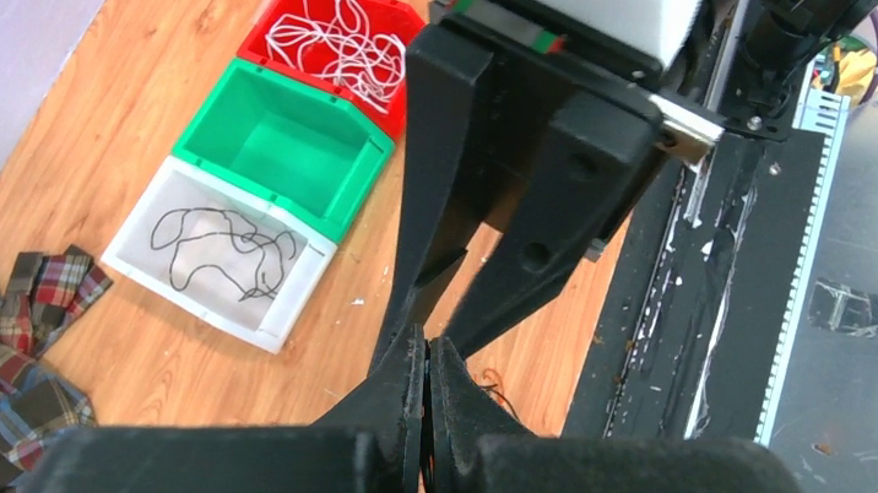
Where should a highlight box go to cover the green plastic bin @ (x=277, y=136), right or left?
Left

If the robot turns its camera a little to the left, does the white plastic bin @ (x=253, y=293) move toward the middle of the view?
Yes

